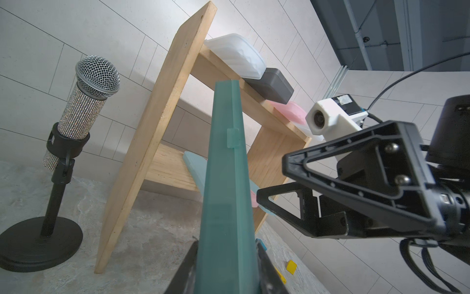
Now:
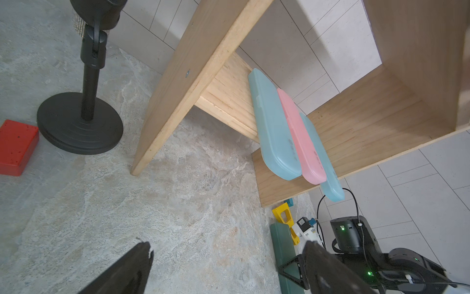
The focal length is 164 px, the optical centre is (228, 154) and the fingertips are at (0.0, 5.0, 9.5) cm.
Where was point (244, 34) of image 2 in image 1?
[164, 129]
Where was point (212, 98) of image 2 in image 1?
[156, 172]
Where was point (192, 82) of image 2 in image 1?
[139, 166]
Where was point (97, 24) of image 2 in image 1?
[68, 155]
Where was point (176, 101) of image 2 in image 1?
[130, 183]
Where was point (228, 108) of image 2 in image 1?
[169, 174]
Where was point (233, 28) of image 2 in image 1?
[156, 129]
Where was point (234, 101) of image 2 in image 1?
[173, 171]
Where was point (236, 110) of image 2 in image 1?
[175, 175]
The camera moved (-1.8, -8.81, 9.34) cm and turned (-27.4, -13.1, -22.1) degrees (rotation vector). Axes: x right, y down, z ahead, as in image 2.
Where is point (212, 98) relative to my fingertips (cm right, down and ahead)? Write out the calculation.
Same point in image 1: (156, 172)
Lens distortion: small, but non-square pixels can throw off triangulation
Depth by eye ≈ 20.0 cm
Right of the camera ≈ -2.0 cm
Down from the camera ≈ -6.3 cm
From the fingertips = (right, down, depth) − fingertips = (-2.0, -6.3, 20.0) − (0.0, 5.0, 9.5) = (-2.0, -11.3, 10.5) cm
Would closing now pinch that exact spot? no
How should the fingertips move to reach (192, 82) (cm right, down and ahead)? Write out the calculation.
Same point in image 1: (139, 166)
Lens distortion: small, but non-square pixels can throw off triangulation
Depth by eye ≈ 16.9 cm
Right of the camera ≈ -3.7 cm
Down from the camera ≈ -6.9 cm
From the fingertips = (right, down, depth) − fingertips = (-3.7, -6.9, 16.9) − (0.0, 5.0, 9.5) = (-3.7, -11.9, 7.4) cm
Would closing now pinch that exact spot? no
